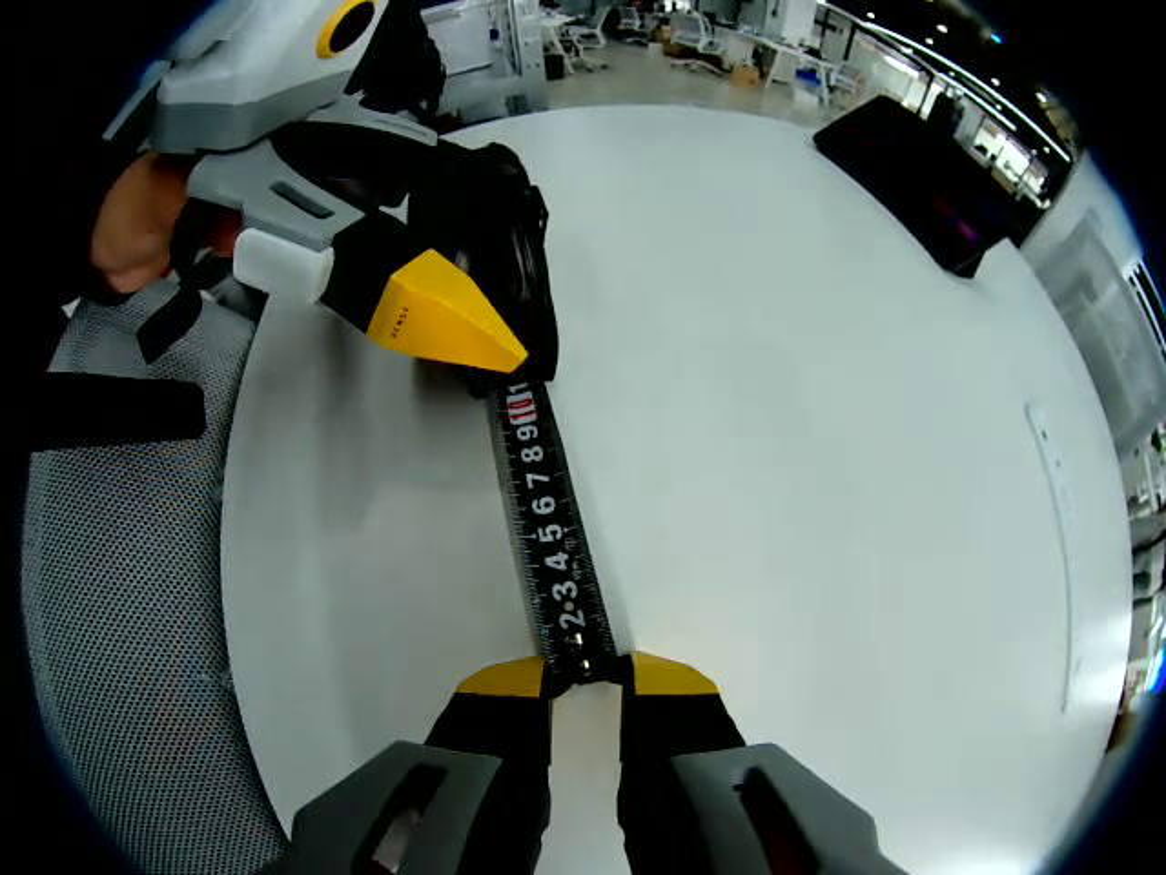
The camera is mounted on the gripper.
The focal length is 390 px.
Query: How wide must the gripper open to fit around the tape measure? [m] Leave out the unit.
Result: 0.022
